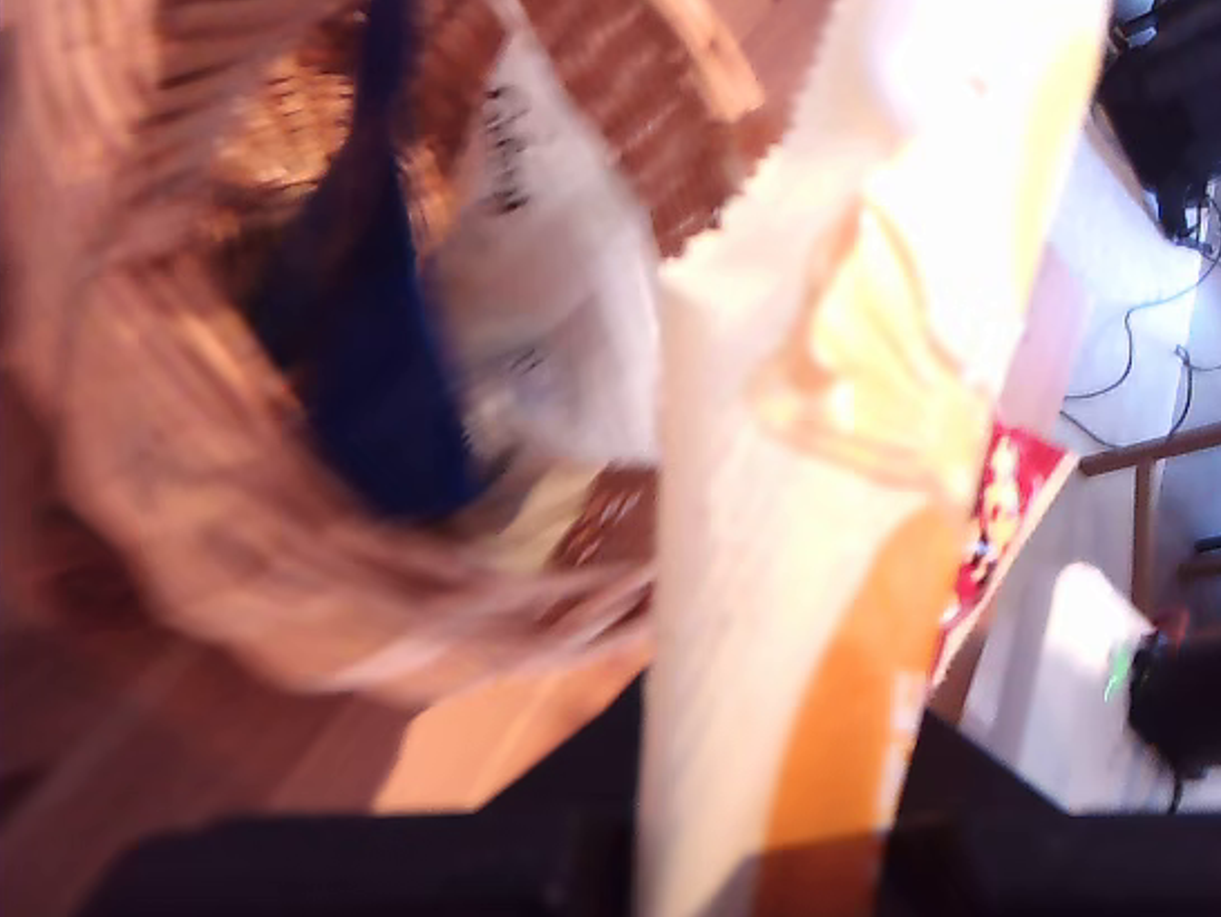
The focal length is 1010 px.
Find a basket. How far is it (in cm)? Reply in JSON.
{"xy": [247, 528], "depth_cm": 18.8}
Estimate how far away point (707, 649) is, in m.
0.073
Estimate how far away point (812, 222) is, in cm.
7.5
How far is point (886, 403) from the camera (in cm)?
7.4
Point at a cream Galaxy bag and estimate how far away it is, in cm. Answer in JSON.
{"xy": [841, 327], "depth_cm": 7.3}
